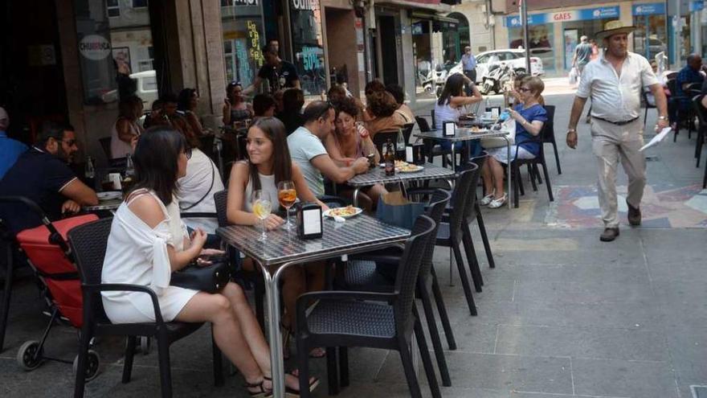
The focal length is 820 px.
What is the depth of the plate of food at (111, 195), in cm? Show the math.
Endpoints: (97, 196), (122, 195)
True size ≈ 17.3 cm
Size in pixels = √((122 - 97)² + (196 - 195)²) = 25 px
Distance from the camera = focal length × true size / size in pixels = 820 × 17.3 / 25 = 567.4 cm
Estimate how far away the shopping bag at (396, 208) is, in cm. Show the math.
Endpoints: (378, 200), (416, 219)
True size ≈ 21.5 cm
Size in pixels = √((416 - 378)² + (219 - 200)²) = 42 px
Distance from the camera = focal length × true size / size in pixels = 820 × 21.5 / 42 = 419.8 cm
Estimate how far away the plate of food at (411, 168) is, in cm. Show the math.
Endpoints: (395, 167), (423, 168)
True size ≈ 22.5 cm
Size in pixels = √((423 - 395)² + (168 - 167)²) = 28 px
Distance from the camera = focal length × true size / size in pixels = 820 × 22.5 / 28 = 658.9 cm
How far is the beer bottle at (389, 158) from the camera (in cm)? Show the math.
Endpoints: (389, 140), (389, 175)
True size ≈ 27.3 cm
Size in pixels = 175 - 140 = 35 px
Distance from the camera = focal length × true size / size in pixels = 820 × 27.3 / 35 = 639.6 cm
